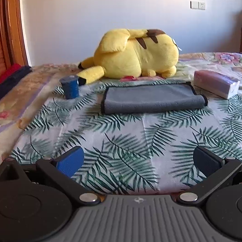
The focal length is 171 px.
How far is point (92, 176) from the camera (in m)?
0.268
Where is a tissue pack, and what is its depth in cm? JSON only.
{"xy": [218, 83], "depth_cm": 52.8}
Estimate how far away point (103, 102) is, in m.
0.450
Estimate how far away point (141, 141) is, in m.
0.355
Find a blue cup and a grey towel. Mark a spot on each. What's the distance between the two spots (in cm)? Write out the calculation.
Blue cup: pixel (69, 87), depth ~ 52.1 cm
Grey towel: pixel (152, 99), depth ~ 49.6 cm
Gap across the image ~ 26.8 cm
Depth gap = 52.1 - 49.6 = 2.5 cm
Total distance = sqrt(gap across the image**2 + depth gap**2) = sqrt(26.8**2 + 2.5**2) = 26.9 cm
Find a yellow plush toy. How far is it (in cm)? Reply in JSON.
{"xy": [138, 55], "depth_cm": 72.3}
